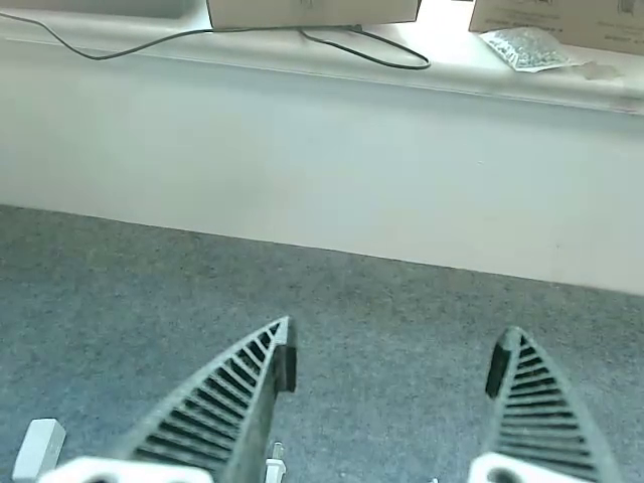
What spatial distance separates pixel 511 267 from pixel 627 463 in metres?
0.213

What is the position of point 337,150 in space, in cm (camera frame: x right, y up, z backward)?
(0.4, 9.0, -44.8)

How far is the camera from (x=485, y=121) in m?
0.398

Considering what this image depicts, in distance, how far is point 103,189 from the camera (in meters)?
0.552

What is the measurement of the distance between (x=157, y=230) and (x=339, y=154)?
27.4cm

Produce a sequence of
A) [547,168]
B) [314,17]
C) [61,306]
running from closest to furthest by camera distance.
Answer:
[314,17], [547,168], [61,306]

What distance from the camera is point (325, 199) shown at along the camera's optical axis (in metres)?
0.497

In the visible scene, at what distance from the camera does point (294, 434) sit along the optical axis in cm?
40.4

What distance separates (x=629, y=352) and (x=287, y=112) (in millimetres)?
420

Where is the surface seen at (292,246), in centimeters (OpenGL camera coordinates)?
(-5.1, -0.5, -56.4)

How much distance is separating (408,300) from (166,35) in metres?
0.349

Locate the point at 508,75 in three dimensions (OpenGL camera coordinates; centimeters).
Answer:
(13.5, 12.8, -35.2)

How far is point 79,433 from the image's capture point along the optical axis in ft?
1.310

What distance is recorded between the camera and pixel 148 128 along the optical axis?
47.2 cm

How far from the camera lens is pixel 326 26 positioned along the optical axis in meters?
0.375

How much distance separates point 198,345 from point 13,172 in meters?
0.332

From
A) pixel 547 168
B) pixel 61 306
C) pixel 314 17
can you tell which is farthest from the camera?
pixel 61 306

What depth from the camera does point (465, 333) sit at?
0.479 meters

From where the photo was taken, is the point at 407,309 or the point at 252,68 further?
the point at 407,309

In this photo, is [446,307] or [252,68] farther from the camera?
[446,307]

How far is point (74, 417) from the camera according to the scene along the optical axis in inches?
16.10

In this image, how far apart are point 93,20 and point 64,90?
10.6 centimetres

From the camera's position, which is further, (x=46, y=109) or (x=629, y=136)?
(x=46, y=109)
